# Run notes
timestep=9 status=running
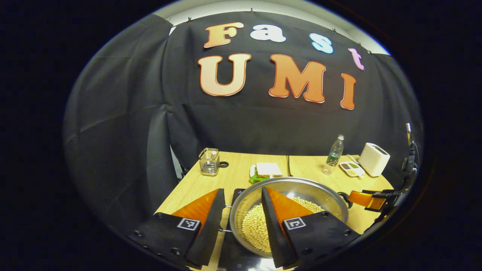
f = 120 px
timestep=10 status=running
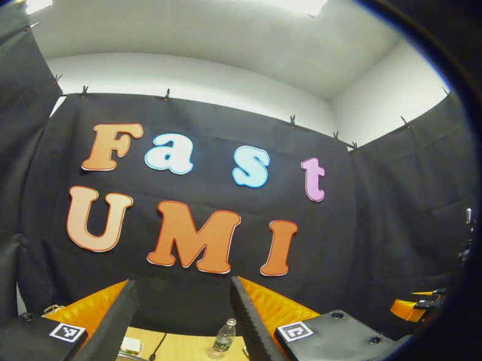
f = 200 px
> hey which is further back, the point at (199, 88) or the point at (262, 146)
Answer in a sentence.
Looking at the point at (199, 88) and the point at (262, 146), the one further back is the point at (199, 88).
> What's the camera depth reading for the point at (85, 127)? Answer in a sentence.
The range from the camera to the point at (85, 127) is 79.2 centimeters.
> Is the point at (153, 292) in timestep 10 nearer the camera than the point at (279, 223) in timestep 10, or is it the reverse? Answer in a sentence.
The point at (153, 292) in timestep 10 and the point at (279, 223) in timestep 10 differ in depth, and the closer of them is the point at (153, 292) in timestep 10.
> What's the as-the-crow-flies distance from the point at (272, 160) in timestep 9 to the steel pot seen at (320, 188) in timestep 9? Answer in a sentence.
The segment joining the point at (272, 160) in timestep 9 and the steel pot seen at (320, 188) in timestep 9 has a length of 37.8 centimeters.
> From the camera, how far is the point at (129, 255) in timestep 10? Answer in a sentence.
The camera sees the point at (129, 255) in timestep 10 at a depth of 66.3 centimeters.
